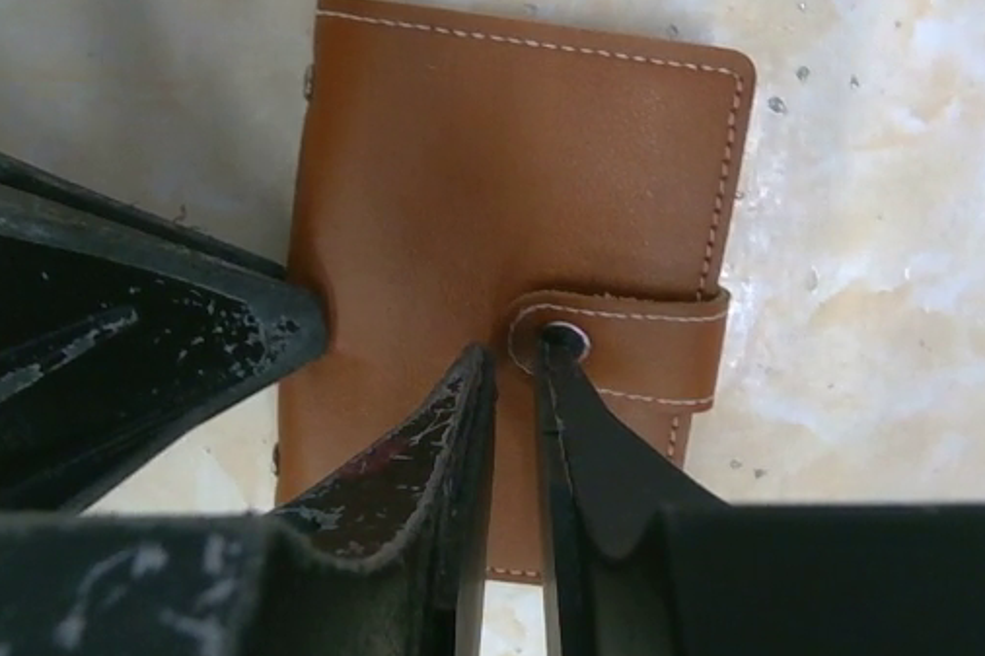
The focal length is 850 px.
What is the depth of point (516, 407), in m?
0.157
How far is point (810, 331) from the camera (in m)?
0.171
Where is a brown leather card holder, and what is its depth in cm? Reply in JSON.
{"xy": [512, 207], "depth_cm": 14.8}
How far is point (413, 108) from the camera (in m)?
0.145
